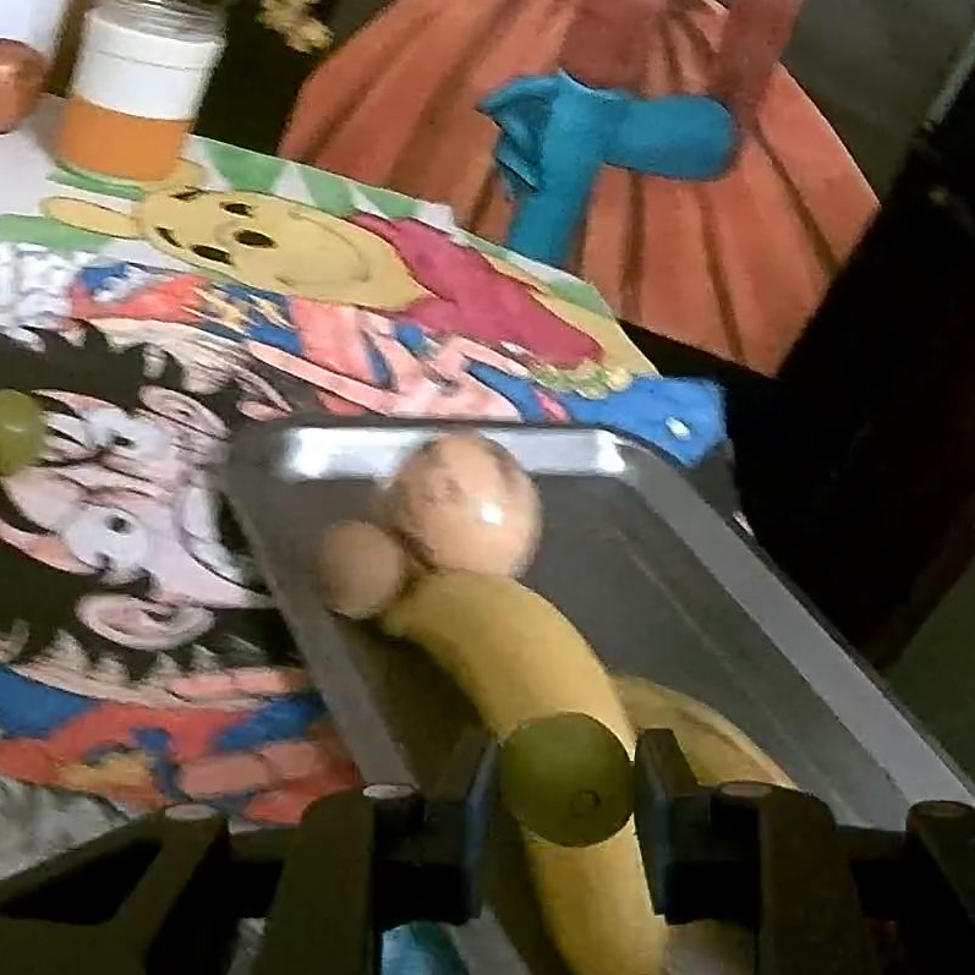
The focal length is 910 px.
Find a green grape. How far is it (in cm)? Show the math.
Location: (564, 779)
Endpoints: (567, 712), (567, 847)
Span in pixels = 847 − 712 = 135 px
True span ≈ 2.2 cm
Depth = focal length × true span / span in pixels = 910 × 2.2 / 135 = 14.8 cm
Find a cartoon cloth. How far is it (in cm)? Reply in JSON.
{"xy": [93, 565], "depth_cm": 23.1}
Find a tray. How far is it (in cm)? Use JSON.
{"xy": [803, 653], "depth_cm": 33.9}
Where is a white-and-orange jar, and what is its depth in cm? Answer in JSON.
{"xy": [138, 88], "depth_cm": 42.2}
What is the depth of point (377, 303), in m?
0.461
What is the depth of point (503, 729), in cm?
21.7
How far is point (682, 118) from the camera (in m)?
0.823
